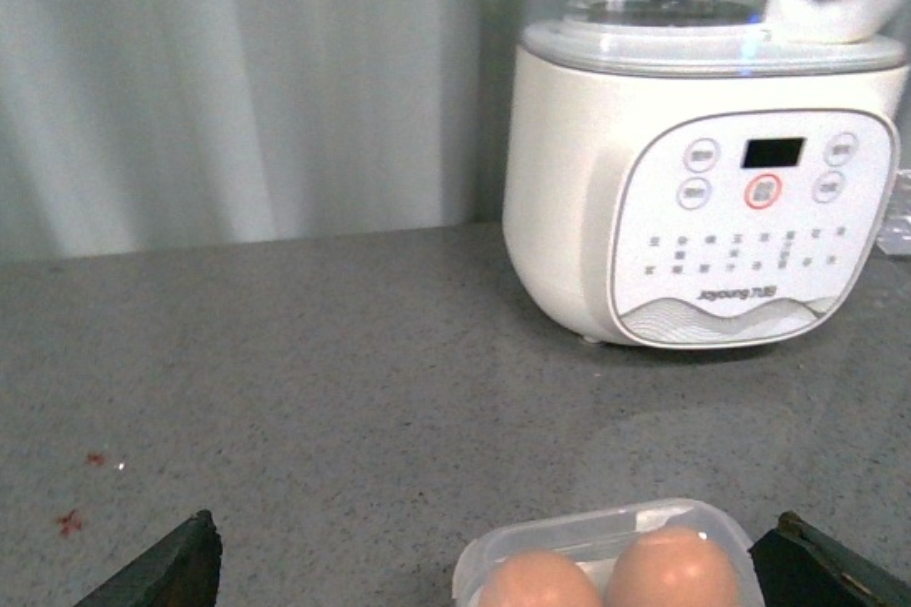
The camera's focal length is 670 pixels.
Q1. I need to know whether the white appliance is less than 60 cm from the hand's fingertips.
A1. yes

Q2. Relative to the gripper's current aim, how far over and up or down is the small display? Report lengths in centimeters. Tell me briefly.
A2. Adjust 16.6 cm right and 0.9 cm up.

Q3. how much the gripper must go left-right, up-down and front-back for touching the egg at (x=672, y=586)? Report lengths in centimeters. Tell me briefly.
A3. Move the gripper 6.7 cm right, 8.2 cm down and 6.9 cm forward.

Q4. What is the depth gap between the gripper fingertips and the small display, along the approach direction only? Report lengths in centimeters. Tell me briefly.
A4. 27.4 cm along the approach axis.

